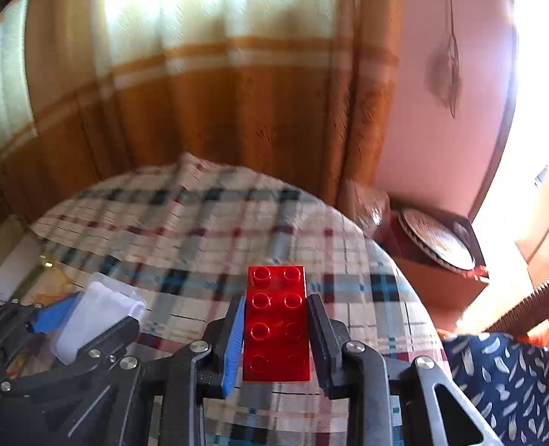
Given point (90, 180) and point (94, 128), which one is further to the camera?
point (90, 180)

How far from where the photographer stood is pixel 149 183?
284 mm

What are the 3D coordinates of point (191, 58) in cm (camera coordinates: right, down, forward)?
(-17.2, -34.9, 39.2)

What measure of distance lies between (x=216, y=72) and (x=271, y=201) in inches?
14.37

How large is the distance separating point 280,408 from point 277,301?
6.3cm

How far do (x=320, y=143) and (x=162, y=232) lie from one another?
1.239 feet

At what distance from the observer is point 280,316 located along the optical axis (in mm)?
108

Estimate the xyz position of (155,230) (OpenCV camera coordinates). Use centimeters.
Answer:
(-12.0, 0.6, 22.0)

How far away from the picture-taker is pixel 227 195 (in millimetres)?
248

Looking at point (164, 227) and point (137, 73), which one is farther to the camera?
point (137, 73)

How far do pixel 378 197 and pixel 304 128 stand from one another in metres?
0.228

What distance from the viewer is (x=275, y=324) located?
0.106m

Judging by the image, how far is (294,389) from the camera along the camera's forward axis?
11.0 cm

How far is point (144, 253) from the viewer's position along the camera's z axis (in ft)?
0.651

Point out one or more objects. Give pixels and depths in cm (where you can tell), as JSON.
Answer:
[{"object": "patterned cushion", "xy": [504, 392]}, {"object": "red brick", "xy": [276, 324], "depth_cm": 10.6}]

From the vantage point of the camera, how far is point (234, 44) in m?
0.359

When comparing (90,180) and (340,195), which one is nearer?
(340,195)

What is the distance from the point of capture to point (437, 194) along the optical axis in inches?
25.37
